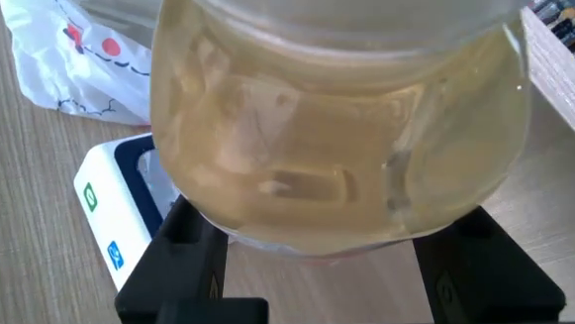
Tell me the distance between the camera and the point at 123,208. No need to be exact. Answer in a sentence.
The depth is 20 cm.
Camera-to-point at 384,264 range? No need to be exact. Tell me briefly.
41 cm.
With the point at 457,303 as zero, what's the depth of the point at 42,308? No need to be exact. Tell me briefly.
Roughly 12 cm.
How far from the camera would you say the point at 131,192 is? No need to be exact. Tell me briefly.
Looks like 21 cm.
